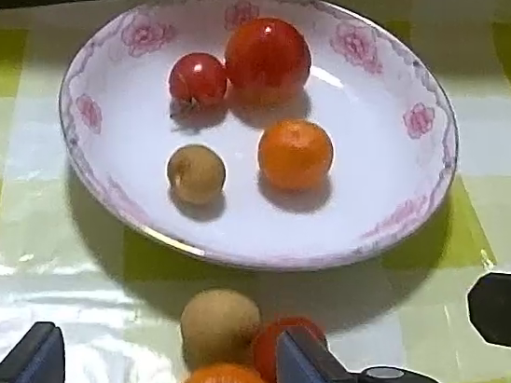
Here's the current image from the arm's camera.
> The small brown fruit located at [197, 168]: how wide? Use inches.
1.0 inches
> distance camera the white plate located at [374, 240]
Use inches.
Estimated at 10.5 inches.
